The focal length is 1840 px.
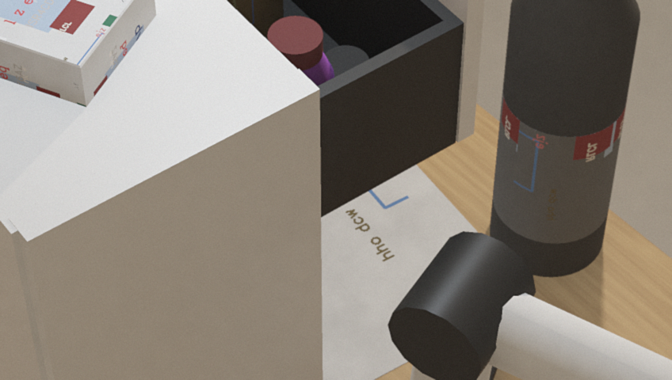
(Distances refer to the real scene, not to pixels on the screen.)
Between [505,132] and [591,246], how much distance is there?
5.08 inches

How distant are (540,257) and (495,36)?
1.247 metres

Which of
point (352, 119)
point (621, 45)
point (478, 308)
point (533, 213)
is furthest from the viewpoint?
point (533, 213)

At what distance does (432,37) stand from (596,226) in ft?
1.336

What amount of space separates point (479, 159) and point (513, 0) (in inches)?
9.73

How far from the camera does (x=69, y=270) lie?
885mm

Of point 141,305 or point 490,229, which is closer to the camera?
point 141,305

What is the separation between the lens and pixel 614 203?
2.387 metres

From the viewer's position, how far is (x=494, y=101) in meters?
2.510

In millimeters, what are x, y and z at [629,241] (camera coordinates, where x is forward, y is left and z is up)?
(1419, -226, -40)

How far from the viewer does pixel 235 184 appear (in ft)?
3.033

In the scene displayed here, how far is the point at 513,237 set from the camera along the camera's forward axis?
1377 millimetres

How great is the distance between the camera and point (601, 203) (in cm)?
135.2

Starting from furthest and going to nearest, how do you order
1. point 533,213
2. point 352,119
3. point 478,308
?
point 533,213, point 352,119, point 478,308

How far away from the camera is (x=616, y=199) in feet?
7.846

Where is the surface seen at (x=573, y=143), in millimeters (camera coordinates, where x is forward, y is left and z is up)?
(1284, -166, 32)

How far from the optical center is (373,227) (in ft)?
4.685

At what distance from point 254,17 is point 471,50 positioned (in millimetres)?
144

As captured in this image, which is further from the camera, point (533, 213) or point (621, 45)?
point (533, 213)

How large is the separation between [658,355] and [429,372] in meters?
0.116

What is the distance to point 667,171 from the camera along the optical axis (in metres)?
2.425

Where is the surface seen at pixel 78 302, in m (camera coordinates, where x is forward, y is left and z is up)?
(0.905, 0.126, -0.055)

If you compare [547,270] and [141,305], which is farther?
[547,270]
